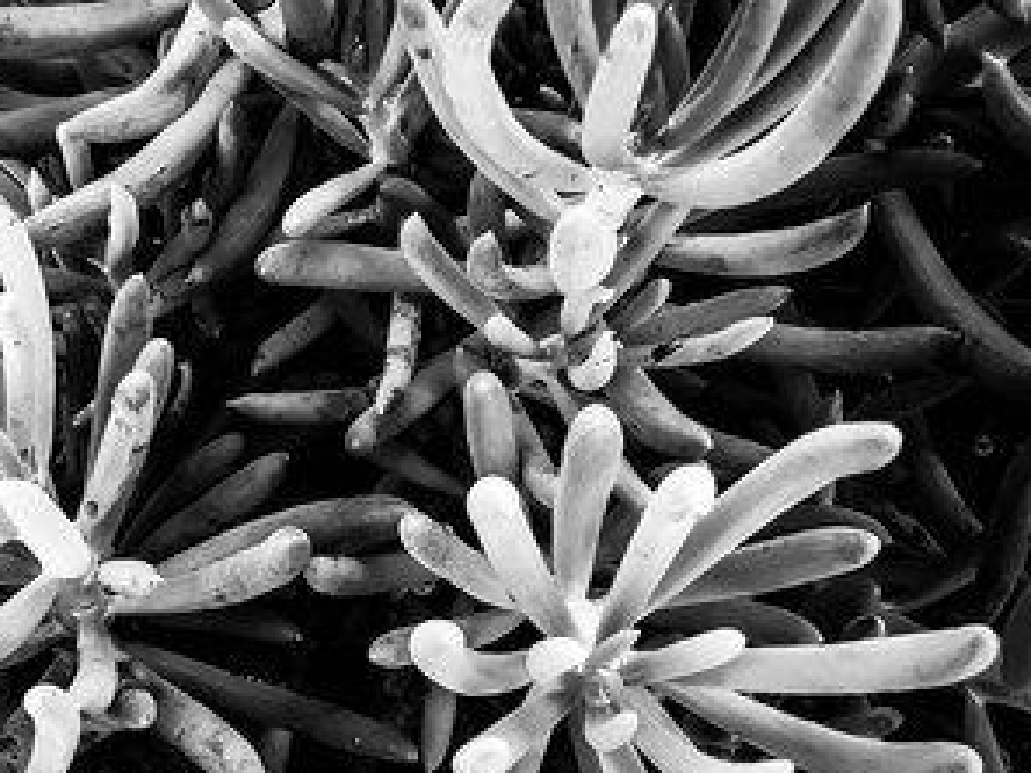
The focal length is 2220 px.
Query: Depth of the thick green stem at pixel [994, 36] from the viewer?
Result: 402 millimeters
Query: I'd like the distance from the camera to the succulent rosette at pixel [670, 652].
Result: 352 millimeters
